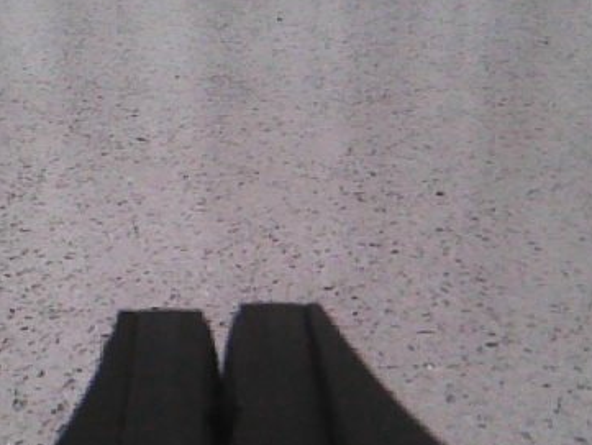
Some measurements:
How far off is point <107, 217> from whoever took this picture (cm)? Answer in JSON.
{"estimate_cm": 29}

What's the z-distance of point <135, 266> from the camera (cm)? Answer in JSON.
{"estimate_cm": 26}

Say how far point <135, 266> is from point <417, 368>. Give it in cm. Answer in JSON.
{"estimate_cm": 9}

